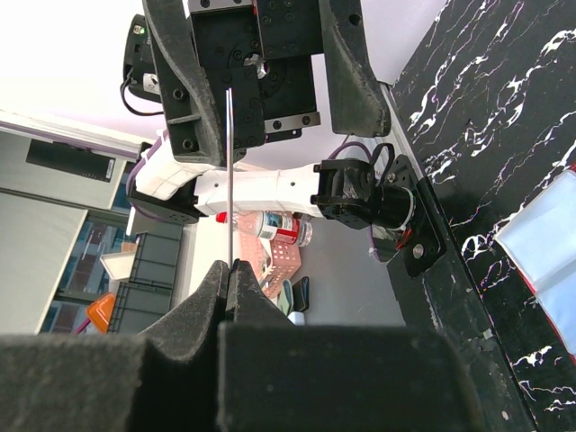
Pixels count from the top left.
Question: Which has the lower depth value, the point at (451, 116) or the point at (42, 237)?
Answer: The point at (451, 116)

Question: Which is at less depth: the point at (247, 160) or the point at (54, 39)?
Answer: The point at (54, 39)

Question: Estimate depth: the point at (441, 269). In centimeters, please.
Answer: 50.7 centimetres

Question: Is it the case that the point at (374, 367) is closer to the camera than the point at (58, 188)?
Answer: Yes

Question: how far apart the point at (42, 237) and the point at (441, 269)
In centimeters, please.
Answer: 308.7 centimetres

Question: For the log: distance between the point at (247, 160) and the point at (374, 367) in centimeters?
Answer: 87.4 centimetres

